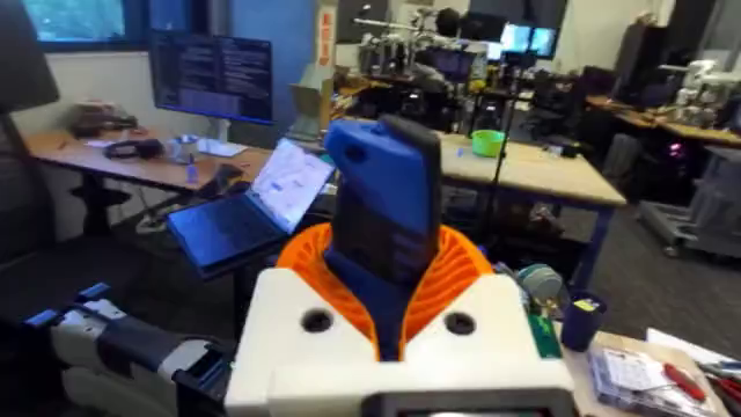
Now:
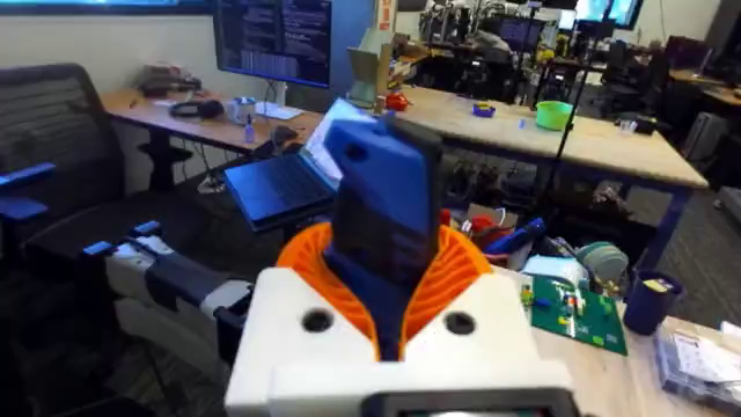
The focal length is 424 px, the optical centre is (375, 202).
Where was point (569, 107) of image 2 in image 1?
[501, 135]
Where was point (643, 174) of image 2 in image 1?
[571, 195]
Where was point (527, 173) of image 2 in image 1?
[468, 197]
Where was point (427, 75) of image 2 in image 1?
[368, 106]
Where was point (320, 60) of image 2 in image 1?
[261, 98]
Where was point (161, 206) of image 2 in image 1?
[98, 252]
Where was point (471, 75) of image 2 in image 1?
[410, 107]
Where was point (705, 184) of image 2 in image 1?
[624, 202]
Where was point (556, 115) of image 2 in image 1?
[490, 143]
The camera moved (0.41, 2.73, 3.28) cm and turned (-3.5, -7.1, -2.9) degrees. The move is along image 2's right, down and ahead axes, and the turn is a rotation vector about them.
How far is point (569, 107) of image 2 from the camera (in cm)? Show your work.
Match in image 1: (501, 135)
Lens distortion: small
Corrected for the turn = (501, 135) rotated by (3.5, 7.1, 2.9) degrees = (567, 113)
Disparity in y = 113 - 107 = 6 px, too small to triangulate
Depth by eye ≈ 241.9 cm
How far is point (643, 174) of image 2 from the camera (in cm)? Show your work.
Match in image 1: (571, 195)
Lens distortion: small
Corrected for the turn = (571, 195) rotated by (3.5, 7.1, 2.9) degrees = (640, 180)
Disparity in y = 180 - 174 = 6 px, too small to triangulate
Depth by eye ≈ 193.3 cm
